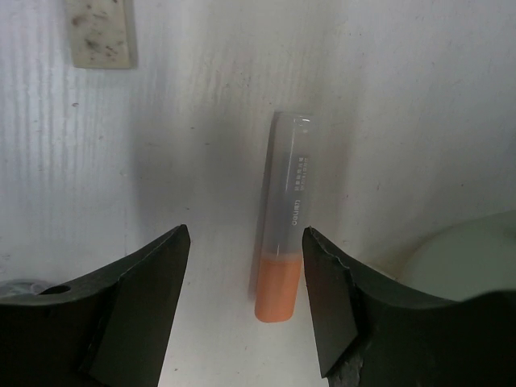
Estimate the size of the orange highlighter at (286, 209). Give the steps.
Physical size ~ 11.7 cm
Opposite edges: (274, 322), (297, 114)
Size in pixels = sqrt((297 - 274)**2 + (322 - 114)**2) = 209 px
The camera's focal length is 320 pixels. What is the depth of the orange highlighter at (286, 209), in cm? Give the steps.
Depth = focal length * physical size / size in pixels = 320 * 11.7 / 209 = 17.9 cm
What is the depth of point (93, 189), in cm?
14.5
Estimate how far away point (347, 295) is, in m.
0.077
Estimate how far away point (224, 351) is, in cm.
20.3
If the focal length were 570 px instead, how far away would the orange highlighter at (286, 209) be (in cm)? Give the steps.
Depth = focal length * physical size / size in pixels = 570 * 11.7 / 209 = 31.9 cm
